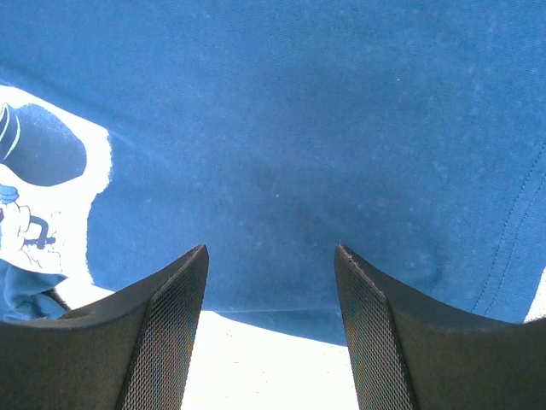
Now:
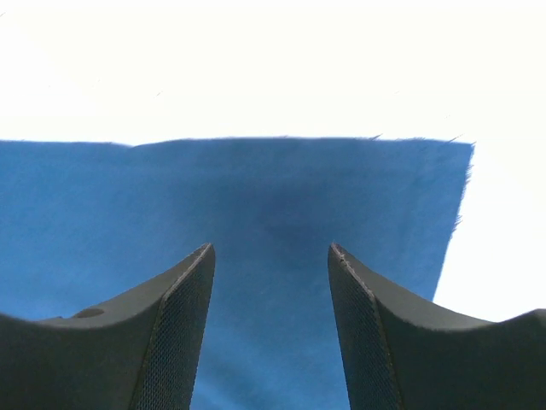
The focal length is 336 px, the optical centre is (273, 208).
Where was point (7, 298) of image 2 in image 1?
[134, 74]
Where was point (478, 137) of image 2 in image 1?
out of view
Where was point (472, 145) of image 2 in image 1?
out of view
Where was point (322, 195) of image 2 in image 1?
out of view
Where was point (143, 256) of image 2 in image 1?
[273, 27]
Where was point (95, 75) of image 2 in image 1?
out of view
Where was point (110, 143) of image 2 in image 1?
out of view
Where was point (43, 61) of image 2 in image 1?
out of view
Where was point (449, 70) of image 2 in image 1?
out of view
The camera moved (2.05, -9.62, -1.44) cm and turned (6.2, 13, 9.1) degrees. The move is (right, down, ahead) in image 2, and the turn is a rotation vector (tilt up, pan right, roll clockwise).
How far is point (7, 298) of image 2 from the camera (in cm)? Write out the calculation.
In image 1: (134, 74)
Lens distortion: small
Corrected for the turn = (134, 74) rotated by (-6.2, -13, -9.1) degrees = (21, 131)
Shift in y = 131 - 298 = -167 px
Pixels from centre = 131 - 208 = -77 px
Depth = (focal length * move down - pixels from centre * move ahead) / shift = (336 * (-9.62) - (-77) * (-1.44)) / (-167) = (-3232.32 - 110.88) / (-167) = -3343.2 / (-167) = 20.0 cm
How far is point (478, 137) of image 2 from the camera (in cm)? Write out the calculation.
In image 1: out of view, so can't triangulate
Depth ≈ 16.3 cm
